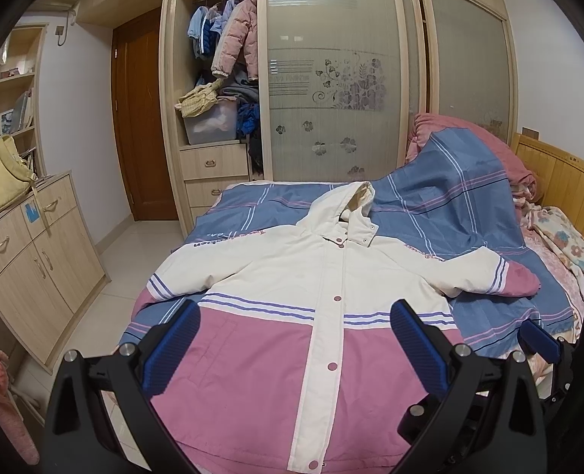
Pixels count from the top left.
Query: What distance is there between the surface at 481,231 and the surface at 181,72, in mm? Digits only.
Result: 1912
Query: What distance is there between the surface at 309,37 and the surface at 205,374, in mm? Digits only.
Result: 1471
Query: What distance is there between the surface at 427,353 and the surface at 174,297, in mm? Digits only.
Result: 558
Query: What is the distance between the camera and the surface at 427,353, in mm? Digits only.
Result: 73
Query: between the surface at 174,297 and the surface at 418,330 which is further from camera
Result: surface at 174,297
